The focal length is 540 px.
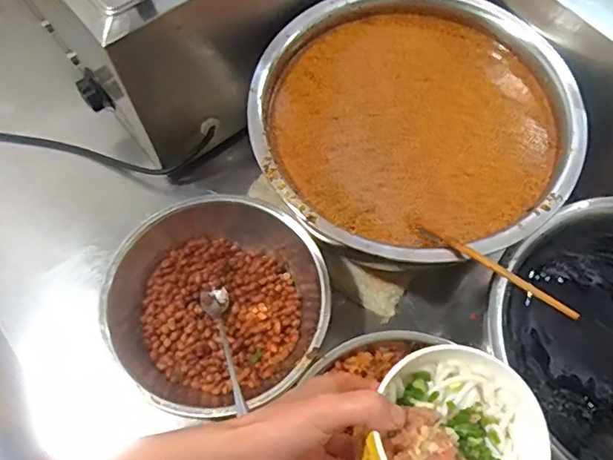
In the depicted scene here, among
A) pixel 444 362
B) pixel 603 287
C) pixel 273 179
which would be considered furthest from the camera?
pixel 603 287

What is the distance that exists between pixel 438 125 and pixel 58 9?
0.556 meters

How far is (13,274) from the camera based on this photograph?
0.601 metres

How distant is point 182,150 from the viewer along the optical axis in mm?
616

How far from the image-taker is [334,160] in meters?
0.511

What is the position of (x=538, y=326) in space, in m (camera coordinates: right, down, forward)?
(0.217, 0.090, 0.502)

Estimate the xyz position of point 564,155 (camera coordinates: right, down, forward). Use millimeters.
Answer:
(237, -69, 493)

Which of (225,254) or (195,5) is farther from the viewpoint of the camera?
(225,254)

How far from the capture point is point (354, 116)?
20.84 inches

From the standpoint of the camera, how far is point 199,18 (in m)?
0.494

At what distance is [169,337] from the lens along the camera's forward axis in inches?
21.56

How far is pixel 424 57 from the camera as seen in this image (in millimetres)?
554

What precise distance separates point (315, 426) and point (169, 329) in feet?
0.874

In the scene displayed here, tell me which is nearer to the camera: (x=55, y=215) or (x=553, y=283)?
(x=553, y=283)

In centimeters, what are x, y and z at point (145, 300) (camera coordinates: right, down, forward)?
(-16.7, 7.4, 55.7)

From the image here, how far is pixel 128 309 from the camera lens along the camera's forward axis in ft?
1.843

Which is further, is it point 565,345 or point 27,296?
point 27,296

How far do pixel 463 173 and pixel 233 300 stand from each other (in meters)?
0.267

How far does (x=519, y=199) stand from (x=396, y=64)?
186 millimetres

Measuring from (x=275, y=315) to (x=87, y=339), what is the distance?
23.5 cm

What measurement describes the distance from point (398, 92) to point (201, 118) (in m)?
0.219

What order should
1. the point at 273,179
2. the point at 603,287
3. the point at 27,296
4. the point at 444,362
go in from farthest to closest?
the point at 27,296
the point at 603,287
the point at 273,179
the point at 444,362

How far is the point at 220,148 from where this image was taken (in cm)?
66.3
